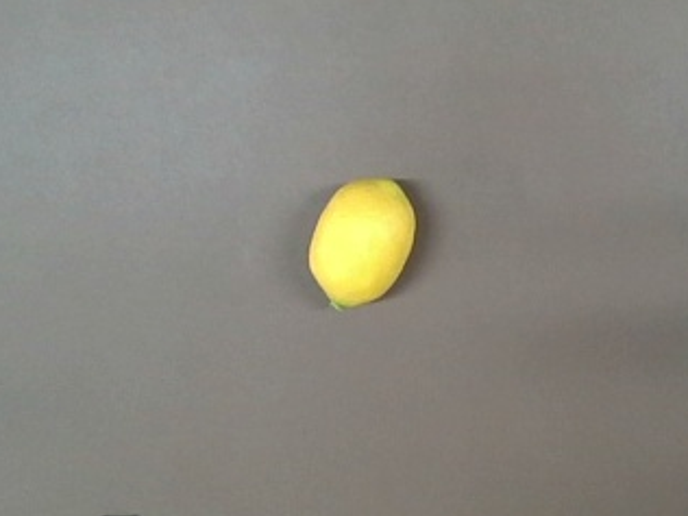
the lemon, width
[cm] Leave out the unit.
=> 6
